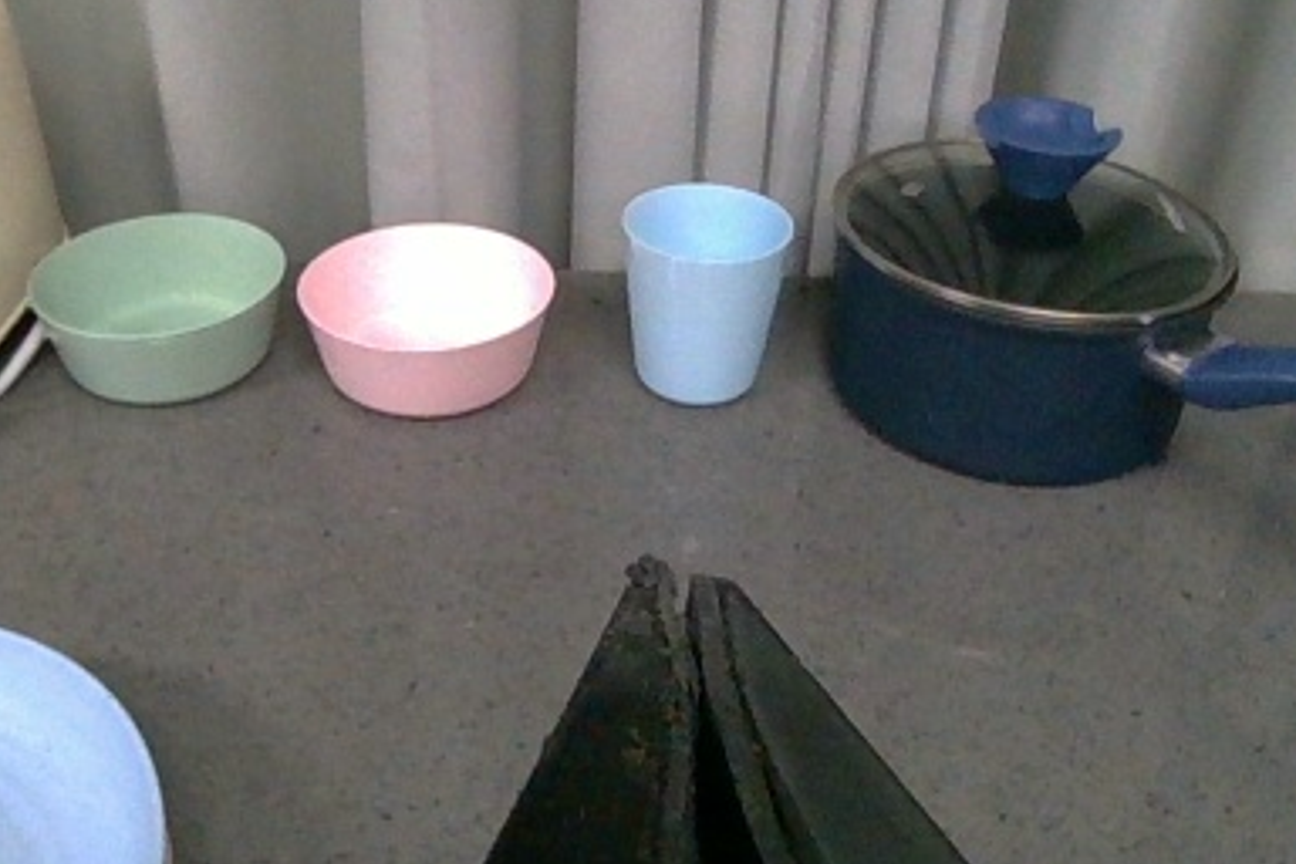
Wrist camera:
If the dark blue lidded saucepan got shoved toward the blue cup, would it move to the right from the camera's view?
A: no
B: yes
A: no
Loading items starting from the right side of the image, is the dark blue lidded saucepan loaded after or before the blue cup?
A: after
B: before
B: before
